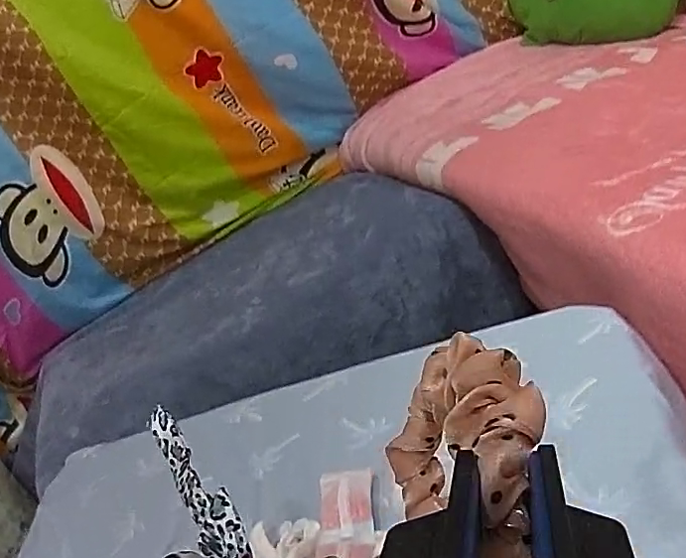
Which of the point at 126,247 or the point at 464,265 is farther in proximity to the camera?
the point at 126,247

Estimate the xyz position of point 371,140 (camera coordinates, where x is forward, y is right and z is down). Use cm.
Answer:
(106.9, 4.4, -24.3)

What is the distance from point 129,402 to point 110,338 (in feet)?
0.791

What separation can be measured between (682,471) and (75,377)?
82.9 centimetres

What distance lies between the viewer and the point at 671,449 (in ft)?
1.119

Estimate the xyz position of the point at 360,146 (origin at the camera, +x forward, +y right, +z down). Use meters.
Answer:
(1.098, 0.026, -0.238)

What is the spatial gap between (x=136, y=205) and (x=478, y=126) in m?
0.577

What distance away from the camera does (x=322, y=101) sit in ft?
3.571

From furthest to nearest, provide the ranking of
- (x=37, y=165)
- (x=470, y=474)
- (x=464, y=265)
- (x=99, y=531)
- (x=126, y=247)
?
(x=126, y=247), (x=37, y=165), (x=464, y=265), (x=99, y=531), (x=470, y=474)

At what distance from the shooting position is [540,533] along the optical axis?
87mm

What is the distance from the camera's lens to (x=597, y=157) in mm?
629

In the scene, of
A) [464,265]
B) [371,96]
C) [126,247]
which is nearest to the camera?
[464,265]

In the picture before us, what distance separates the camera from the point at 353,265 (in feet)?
2.674

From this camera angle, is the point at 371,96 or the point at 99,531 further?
the point at 371,96

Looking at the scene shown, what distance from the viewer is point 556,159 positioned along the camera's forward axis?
0.667 metres

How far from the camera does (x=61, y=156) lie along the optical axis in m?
0.931

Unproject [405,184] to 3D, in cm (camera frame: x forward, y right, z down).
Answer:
(96.2, 9.6, -14.9)

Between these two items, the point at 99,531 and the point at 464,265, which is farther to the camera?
the point at 464,265

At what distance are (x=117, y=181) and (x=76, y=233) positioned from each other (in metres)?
0.111

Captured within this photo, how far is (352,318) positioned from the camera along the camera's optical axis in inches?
31.00

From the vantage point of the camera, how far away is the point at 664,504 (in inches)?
12.14

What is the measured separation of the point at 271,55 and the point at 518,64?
455 millimetres

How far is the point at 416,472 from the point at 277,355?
63.7 centimetres
